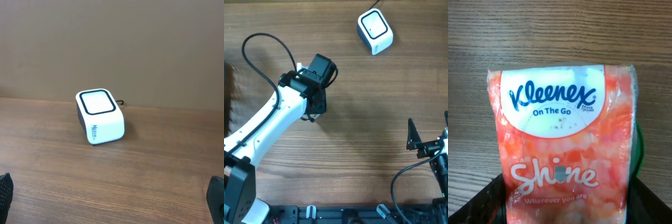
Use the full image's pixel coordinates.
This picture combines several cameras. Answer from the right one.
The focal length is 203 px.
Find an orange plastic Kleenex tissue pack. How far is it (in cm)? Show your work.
Pixel: (565, 143)
Endpoints: (498, 144), (631, 144)
Size in the image = 631 - 498 = 133 px
True size ≈ 4.8 cm
Distance = focal length * true size / size in the image = 203 * 4.8 / 133 = 7.3 cm
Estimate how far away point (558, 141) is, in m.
0.07
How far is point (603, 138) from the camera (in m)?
0.07
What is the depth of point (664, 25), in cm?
16.3
